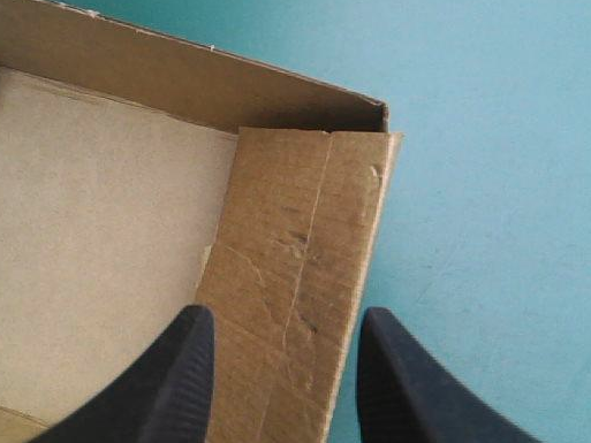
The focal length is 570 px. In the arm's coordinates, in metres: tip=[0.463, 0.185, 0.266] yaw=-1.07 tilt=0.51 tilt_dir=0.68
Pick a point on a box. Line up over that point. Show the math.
Box: at (137, 173)
Going straight down, the gripper lands at: (312, 308)
Error right in the image: about -0.093 m
Error up in the image: about 0.068 m
Image right, in the arm's axes = (cos(yaw), sin(yaw)) = (cos(-1.07), sin(-1.07)) = (0.480, -0.877)
Image up, in the arm's axes = (-sin(yaw), cos(yaw)) = (0.877, 0.480)
Move = error right * image right + error up * image up = -0.093 * (0.480, -0.877) + 0.068 * (0.877, 0.480) = (0.015, 0.114) m
Goal = tip + move = (0.463, 0.185) + (0.015, 0.114) = (0.478, 0.299) m
Length of the move = sqrt(0.015^2 + 0.114^2) = 0.115 m
Already lined up (within 0.02 m)? 0.115 >= 0.02, so no
